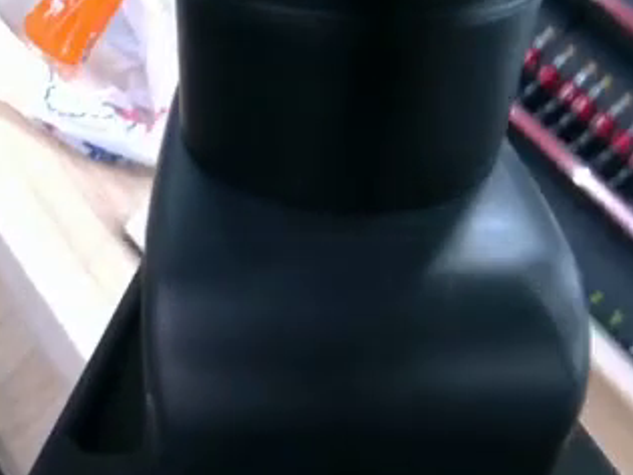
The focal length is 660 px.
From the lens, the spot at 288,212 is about 6.2 cm away.
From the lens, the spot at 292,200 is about 6.1 cm away.
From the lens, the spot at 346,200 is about 6.1 cm away.
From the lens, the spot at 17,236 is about 40.2 cm away.
